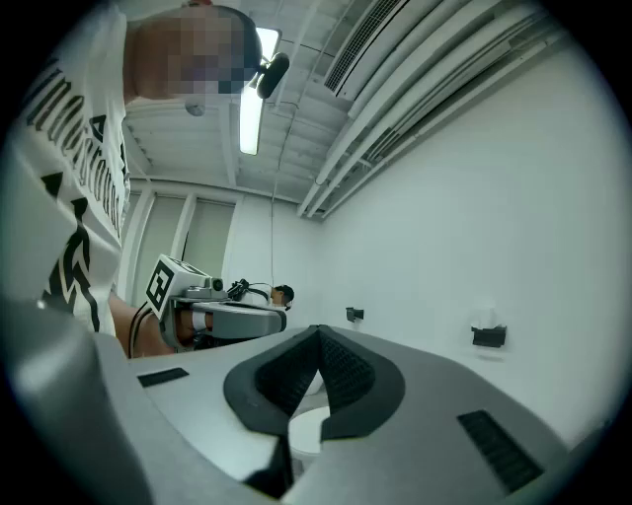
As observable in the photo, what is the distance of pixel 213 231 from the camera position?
7.236 feet

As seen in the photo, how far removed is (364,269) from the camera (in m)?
1.466

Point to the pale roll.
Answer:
[483,319]

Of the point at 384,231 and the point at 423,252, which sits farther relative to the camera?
the point at 384,231

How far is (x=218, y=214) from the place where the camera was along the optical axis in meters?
2.310

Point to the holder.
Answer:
(489,337)

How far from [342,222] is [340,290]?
958 mm

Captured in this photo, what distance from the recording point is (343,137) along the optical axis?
112.4 centimetres

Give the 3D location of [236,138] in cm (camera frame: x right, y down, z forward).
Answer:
(-100.6, -140.1, 144.1)

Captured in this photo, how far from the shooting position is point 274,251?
2379mm

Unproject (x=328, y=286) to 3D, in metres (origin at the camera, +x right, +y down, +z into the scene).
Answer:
(0.154, 0.516, 2.172)

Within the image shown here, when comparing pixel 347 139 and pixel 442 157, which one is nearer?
pixel 442 157

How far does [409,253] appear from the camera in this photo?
39.56 inches

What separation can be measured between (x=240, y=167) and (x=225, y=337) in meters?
2.595

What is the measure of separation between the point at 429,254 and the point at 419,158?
80.6 centimetres

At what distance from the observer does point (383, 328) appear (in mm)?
1083

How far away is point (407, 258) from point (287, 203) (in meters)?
2.319

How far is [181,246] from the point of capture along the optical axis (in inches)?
76.41

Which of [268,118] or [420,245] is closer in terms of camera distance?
[420,245]
